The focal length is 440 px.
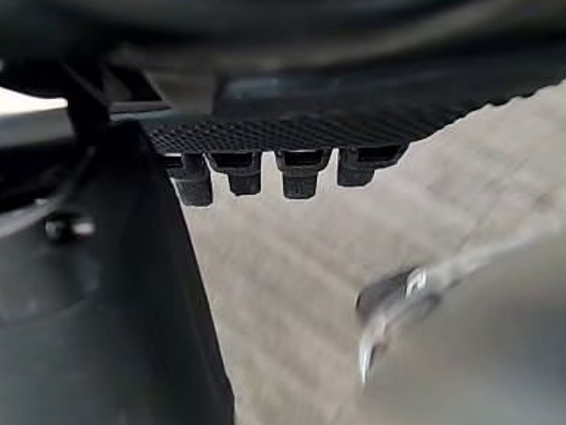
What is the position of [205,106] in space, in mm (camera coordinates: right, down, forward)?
(-11, -14, 62)

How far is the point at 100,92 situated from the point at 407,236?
0.562 metres

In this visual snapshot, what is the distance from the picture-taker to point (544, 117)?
58.2cm

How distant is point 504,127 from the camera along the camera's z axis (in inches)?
23.13

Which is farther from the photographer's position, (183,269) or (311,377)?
(311,377)

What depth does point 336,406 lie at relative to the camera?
0.570 metres

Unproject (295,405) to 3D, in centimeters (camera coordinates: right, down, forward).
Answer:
(1.7, 26.1, 57.8)

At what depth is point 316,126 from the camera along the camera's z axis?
0.073 metres

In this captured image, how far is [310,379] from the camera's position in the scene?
580mm

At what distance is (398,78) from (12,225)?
0.049 meters

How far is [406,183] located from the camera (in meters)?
0.596

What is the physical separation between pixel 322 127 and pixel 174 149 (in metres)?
0.026

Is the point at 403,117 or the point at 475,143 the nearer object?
the point at 403,117

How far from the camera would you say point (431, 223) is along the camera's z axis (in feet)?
1.913

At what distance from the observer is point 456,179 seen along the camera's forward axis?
58.6 cm

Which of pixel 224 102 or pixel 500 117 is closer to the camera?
pixel 224 102

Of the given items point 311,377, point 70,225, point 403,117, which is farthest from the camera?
point 311,377

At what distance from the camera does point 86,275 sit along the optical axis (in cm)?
4.9

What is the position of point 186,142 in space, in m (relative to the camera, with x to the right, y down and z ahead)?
(-0.016, -0.012, 0.076)

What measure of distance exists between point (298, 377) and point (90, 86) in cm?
58.2

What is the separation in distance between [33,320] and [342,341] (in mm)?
566

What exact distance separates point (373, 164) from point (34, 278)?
0.090 metres

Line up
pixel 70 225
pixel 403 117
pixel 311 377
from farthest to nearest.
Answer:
pixel 311 377, pixel 403 117, pixel 70 225
